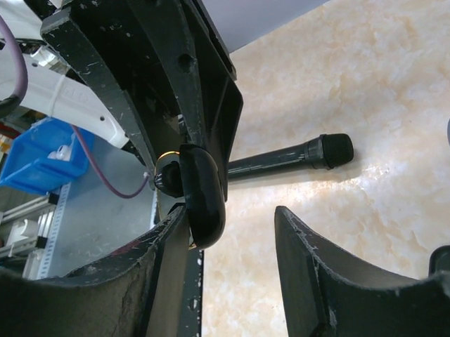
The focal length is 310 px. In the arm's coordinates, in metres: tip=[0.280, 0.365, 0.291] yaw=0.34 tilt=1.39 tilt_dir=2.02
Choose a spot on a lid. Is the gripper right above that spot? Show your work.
Lid: at (204, 196)
Going straight down, the gripper lands at: (354, 283)
Offset right in the image ~ -0.010 m
Offset up in the image ~ 0.007 m
Image right, in the arm's axes = (cos(yaw), sin(yaw)) = (cos(0.34), sin(0.34)) = (0.943, 0.333)
Image up, in the arm's axes = (-sin(yaw), cos(yaw)) = (-0.333, 0.943)
Move = offset right * image right + offset up * image up = -0.010 * (0.943, 0.333) + 0.007 * (-0.333, 0.943) = (-0.012, 0.003) m
Goal = tip + move = (0.280, 0.365) + (-0.012, 0.003) = (0.268, 0.368) m
Length of the move = sqrt((-0.012)**2 + 0.003**2) = 0.012 m
Lined up (within 0.02 m)? 0.012 < 0.02, so yes
